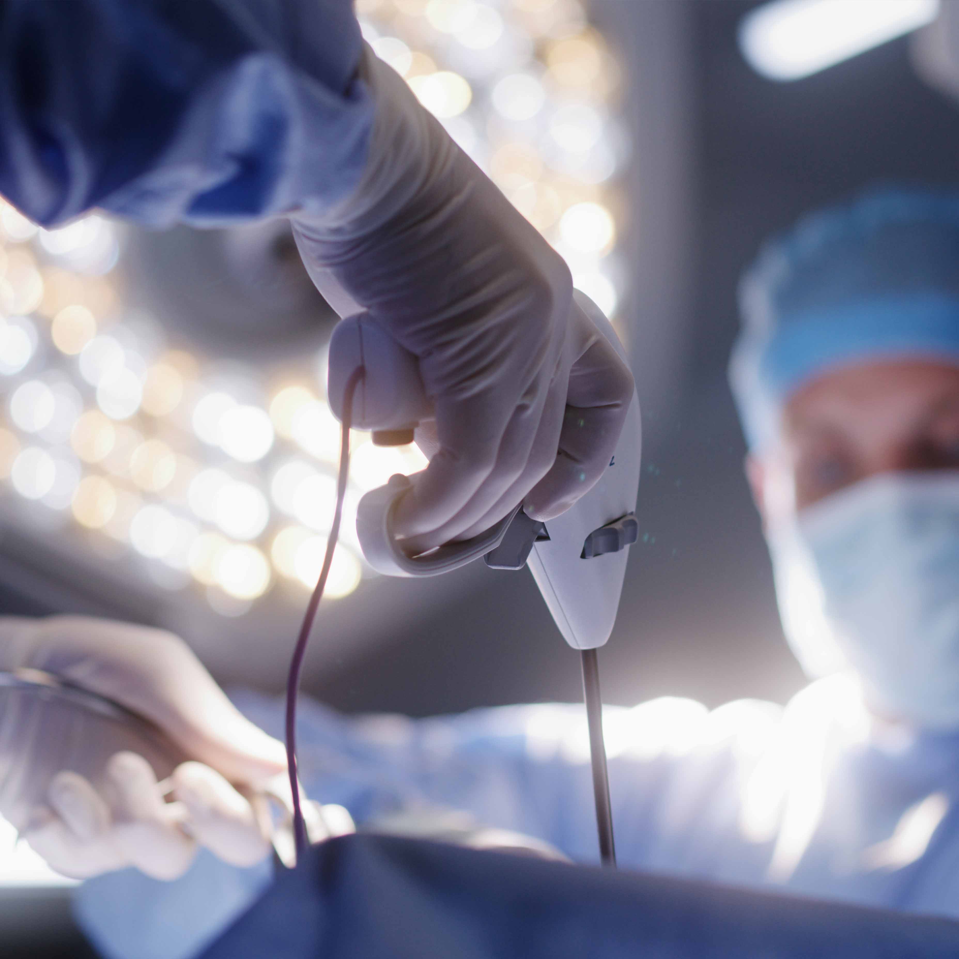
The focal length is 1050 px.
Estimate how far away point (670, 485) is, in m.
0.435
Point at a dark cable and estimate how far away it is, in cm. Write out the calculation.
Pixel: (310, 612)
Edges: (298, 857), (360, 366)
Span in the image = √((360 − 298)² + (857 − 366)²) = 495 px
Real span ≈ 17.5 cm
Distance from the camera = focal length × real span / span in the image = 1050 × 17.5 / 495 = 37.1 cm
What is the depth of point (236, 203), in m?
0.339
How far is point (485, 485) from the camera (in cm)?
37.8
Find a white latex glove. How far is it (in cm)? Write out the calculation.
Pixel: (469, 328)
Edges: (365, 52), (553, 516)
Span in the image = √((553 − 365)² + (516 − 52)²) = 501 px
Real span ≈ 18.0 cm
Distance from the camera = focal length × real span / span in the image = 1050 × 18.0 / 501 = 37.7 cm
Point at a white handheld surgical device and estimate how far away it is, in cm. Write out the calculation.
Pixel: (512, 541)
Edges: (339, 326), (612, 863)
Span in the image = √((612 − 339)² + (863 − 326)²) = 602 px
Real span ≈ 23.2 cm
Distance from the camera = focal length × real span / span in the image = 1050 × 23.2 / 602 = 40.5 cm
